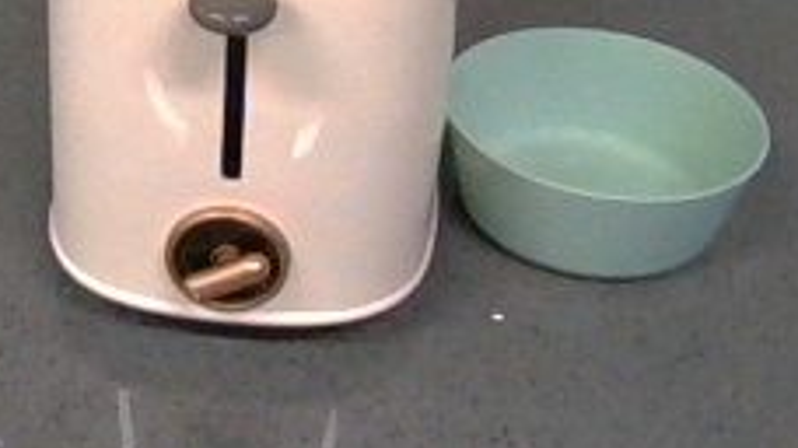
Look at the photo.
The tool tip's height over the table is 9 in.
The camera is 12 in above the table.
